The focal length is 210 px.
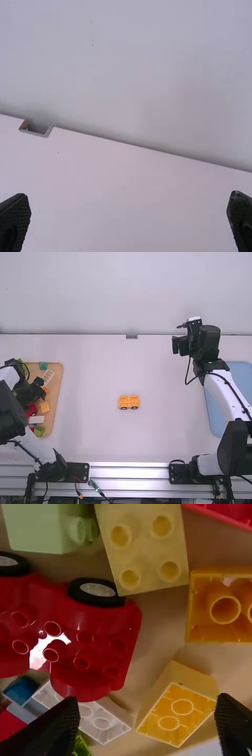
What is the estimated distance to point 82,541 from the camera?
8.6cm

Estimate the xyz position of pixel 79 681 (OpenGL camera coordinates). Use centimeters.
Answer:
(-2.5, -2.8, -11.3)

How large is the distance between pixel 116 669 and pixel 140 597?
0.138 feet

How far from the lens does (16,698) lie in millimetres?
147

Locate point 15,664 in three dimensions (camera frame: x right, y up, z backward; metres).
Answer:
(-0.061, -0.019, -0.120)

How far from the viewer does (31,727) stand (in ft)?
0.219

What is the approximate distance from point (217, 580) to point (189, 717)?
0.085 metres

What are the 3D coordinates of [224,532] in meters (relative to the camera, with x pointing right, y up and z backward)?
(0.046, 0.046, -0.091)

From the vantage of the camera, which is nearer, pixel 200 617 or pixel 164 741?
pixel 200 617

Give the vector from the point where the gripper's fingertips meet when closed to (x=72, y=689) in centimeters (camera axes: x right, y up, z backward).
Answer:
(-3.8, 0.3, -1.8)

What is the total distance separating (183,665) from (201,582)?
0.058 metres

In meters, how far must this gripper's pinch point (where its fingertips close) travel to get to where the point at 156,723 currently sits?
0.046

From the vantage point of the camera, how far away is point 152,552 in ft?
0.279

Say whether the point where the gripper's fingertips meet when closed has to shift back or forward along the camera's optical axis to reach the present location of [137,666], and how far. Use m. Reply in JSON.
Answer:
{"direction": "forward", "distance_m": 0.042}

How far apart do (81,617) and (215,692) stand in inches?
3.42

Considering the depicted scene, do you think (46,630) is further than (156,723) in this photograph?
No

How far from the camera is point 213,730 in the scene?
0.486ft

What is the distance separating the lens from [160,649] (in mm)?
126

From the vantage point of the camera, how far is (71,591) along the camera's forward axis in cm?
10.1

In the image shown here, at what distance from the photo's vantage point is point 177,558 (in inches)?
3.32

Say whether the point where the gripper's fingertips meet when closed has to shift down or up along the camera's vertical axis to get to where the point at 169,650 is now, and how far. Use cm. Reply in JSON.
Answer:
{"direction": "up", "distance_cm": 2.3}

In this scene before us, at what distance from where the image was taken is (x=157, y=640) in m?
0.124

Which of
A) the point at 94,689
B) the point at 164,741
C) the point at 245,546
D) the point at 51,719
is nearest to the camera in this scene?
the point at 51,719

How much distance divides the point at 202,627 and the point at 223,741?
0.051 m

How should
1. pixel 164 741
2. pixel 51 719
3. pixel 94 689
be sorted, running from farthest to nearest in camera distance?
pixel 164 741 > pixel 94 689 > pixel 51 719

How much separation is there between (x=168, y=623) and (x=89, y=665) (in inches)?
1.98

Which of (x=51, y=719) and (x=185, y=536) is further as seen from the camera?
(x=185, y=536)
